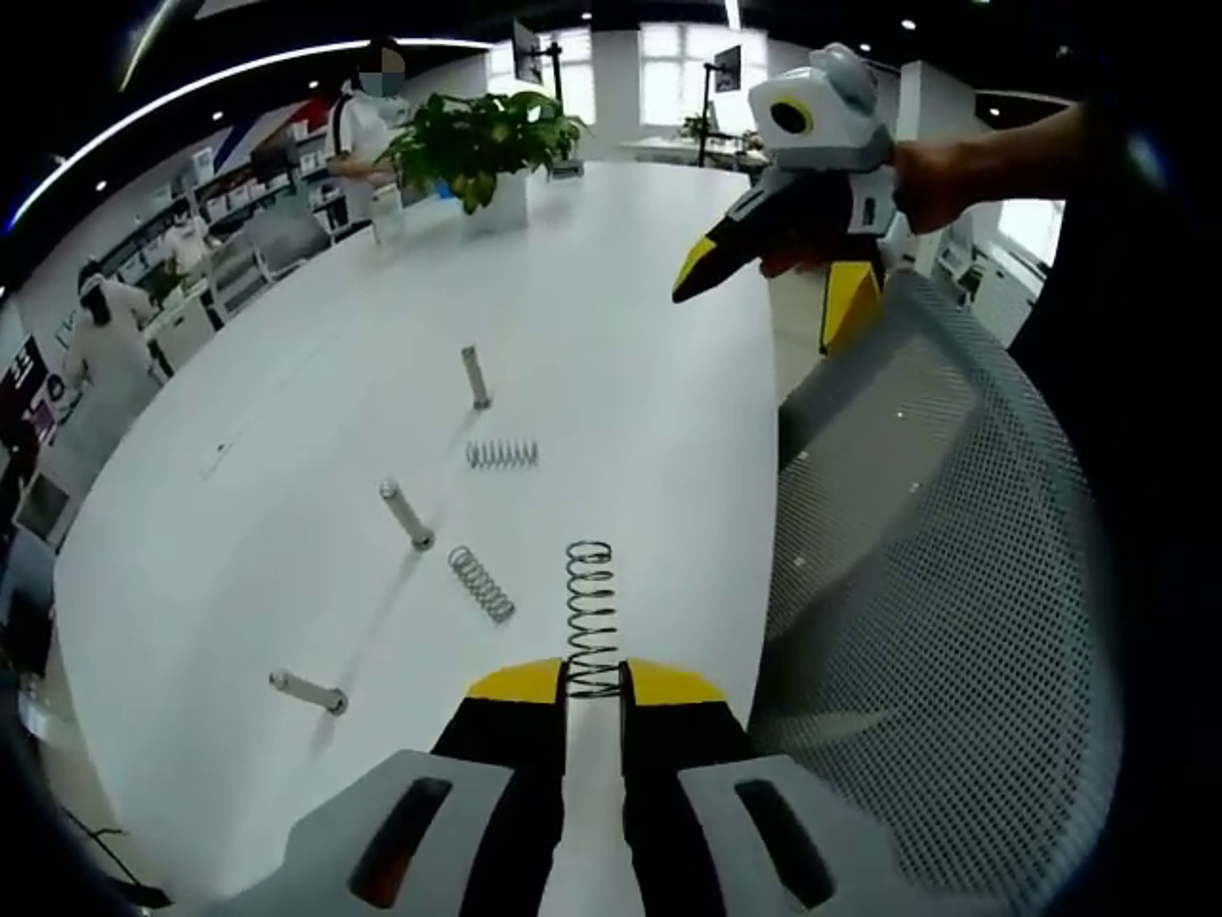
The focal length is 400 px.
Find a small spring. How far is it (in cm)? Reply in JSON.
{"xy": [503, 453], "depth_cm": 29.6}
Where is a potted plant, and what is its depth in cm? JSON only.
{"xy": [482, 144], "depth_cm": 51.4}
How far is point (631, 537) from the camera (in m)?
0.249
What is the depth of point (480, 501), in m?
0.271
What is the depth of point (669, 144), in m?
2.513
